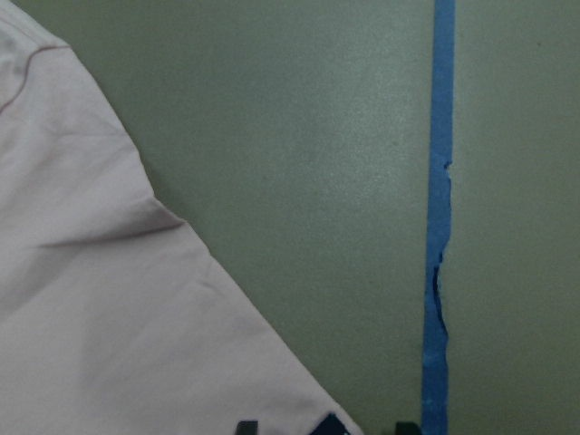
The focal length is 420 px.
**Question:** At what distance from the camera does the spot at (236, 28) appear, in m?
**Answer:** 0.195 m.

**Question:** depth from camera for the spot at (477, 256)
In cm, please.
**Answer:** 16.9 cm.

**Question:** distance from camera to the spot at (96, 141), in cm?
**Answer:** 17.8 cm.

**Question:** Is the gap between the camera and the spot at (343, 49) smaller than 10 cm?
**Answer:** No.

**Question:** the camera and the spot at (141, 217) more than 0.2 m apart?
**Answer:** No.

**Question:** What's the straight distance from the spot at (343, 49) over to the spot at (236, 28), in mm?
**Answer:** 51 mm.

